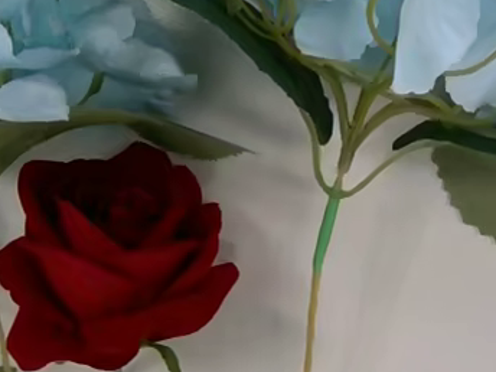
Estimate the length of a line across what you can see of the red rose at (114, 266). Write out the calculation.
Physical size ≈ 7.9 cm
Opposite edges: (96, 160), (131, 358)
Apparent size = sqrt((131 - 96)^2 + (358 - 160)^2) = 201 px
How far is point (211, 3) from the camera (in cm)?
16.5
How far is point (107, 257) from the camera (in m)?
0.196
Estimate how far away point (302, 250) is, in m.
0.241
